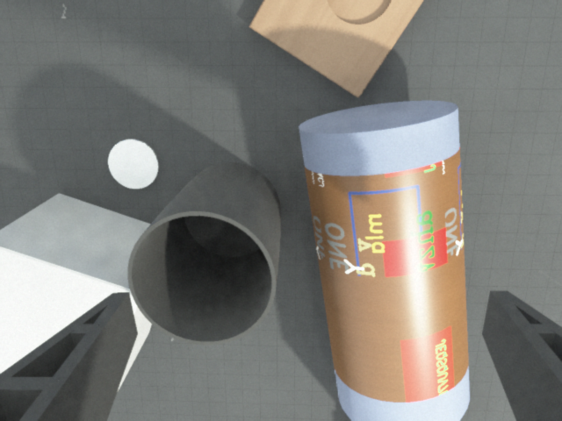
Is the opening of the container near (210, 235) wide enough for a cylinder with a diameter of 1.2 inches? Yes
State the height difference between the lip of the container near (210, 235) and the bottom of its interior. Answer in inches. 2.7 inches
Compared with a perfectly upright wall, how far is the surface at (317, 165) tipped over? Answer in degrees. 34 degrees
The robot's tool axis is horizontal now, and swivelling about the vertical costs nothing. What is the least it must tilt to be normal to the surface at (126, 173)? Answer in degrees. 90 degrees
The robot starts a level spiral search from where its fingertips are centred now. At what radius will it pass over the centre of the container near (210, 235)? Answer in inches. 1.4 inches
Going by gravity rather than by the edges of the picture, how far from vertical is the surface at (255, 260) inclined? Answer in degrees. 2 degrees
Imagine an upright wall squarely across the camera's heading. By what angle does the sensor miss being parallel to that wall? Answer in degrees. 70 degrees
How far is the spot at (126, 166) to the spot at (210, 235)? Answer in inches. 2.0 inches
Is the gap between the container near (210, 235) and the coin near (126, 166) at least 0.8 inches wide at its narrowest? No
